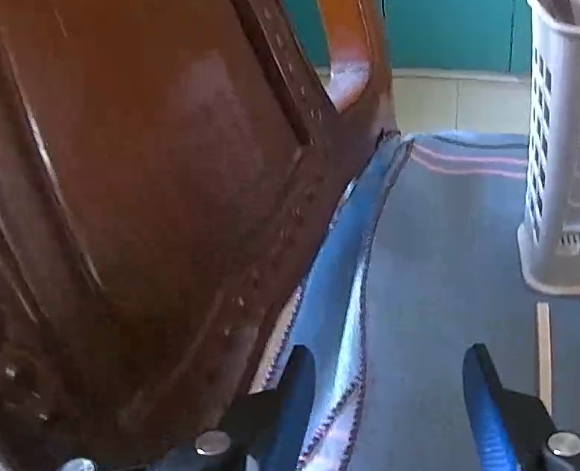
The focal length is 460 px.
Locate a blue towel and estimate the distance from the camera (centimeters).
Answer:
[451,286], 24.3 centimeters

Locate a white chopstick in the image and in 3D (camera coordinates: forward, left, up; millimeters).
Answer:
(545,352), at (200, -126, -60)

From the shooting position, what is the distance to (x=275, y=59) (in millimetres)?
174

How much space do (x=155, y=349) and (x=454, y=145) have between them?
0.918ft

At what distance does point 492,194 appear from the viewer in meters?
0.292

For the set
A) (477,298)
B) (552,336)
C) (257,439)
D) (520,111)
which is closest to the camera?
(257,439)

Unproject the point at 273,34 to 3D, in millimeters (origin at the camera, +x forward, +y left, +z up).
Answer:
(175, 10, 82)

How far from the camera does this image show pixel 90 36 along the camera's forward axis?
10.6 centimetres

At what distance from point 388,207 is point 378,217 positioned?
0.013m

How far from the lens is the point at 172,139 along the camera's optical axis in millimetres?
136

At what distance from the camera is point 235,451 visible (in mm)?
78

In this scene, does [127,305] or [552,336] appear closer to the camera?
[127,305]

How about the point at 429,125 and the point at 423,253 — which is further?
the point at 429,125

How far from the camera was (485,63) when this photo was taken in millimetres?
1364

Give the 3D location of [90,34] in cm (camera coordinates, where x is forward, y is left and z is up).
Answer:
(10.6, 5.5, 5.2)

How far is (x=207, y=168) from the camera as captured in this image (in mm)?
151

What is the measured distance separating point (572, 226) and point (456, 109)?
1.199 metres

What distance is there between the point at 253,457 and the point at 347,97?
21.3 cm

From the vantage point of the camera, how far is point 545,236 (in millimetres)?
210
